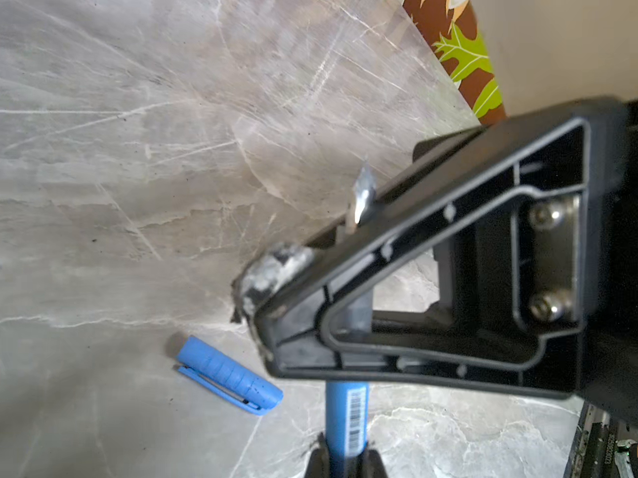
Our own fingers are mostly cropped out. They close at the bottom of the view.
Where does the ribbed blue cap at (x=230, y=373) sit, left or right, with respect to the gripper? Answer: Left
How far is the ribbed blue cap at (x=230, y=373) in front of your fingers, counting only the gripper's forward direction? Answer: About 7.4 centimeters
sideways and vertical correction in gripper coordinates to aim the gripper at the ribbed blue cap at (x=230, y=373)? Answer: Left: 5.7 centimeters, down: 2.9 centimeters
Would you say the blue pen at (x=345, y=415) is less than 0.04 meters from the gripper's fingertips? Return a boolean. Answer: True
